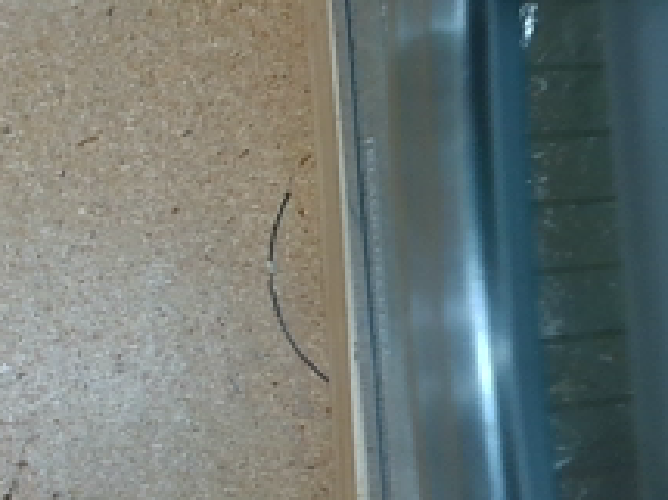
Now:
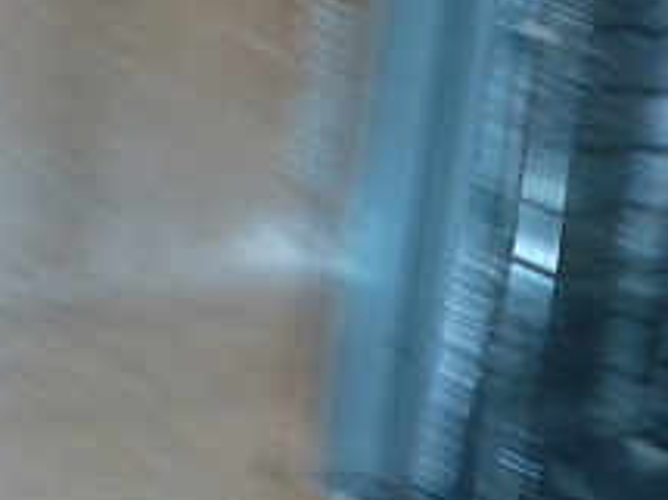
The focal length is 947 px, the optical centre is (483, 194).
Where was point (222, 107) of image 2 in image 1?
[194, 271]
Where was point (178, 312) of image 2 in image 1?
[176, 486]
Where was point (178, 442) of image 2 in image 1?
out of view
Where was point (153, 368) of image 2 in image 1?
out of view
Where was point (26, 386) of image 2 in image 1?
out of view
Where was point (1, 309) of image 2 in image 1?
out of view
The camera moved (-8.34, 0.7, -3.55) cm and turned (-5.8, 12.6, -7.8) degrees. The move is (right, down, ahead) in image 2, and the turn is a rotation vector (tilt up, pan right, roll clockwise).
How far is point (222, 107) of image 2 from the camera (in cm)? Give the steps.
Same point in image 1: (194, 271)
Lens distortion: small
Corrected for the turn = (194, 271) rotated by (5.8, -12.6, 7.8) degrees = (-55, 119)
Disparity in x = -55 − 222 = -277 px
Pixels from centre = -55 − 483 = -538 px
Depth = (focal length × move right − pixels from centre × move ahead) / disparity = (947 × (-8.34) − (-538) × (-3.55)) / (-277) = (-7897.98 − 1909.9) / (-277) = -9807.88 / (-277) = 35.4 cm
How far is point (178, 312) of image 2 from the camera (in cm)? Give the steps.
Same point in image 1: (176, 486)
Lens distortion: small
Corrected for the turn = (176, 486) rotated by (5.8, -12.6, 7.8) degrees = (-99, 347)
Disparity in x = -99 − 178 = -277 px
Pixels from centre = -99 − 483 = -582 px
Depth = (focal length × move right − pixels from centre × move ahead) / disparity = (947 × (-8.34) − (-582) × (-3.55)) / (-277) = (-7897.98 − 2066.1) / (-277) = -9964.08 / (-277) = 36.0 cm
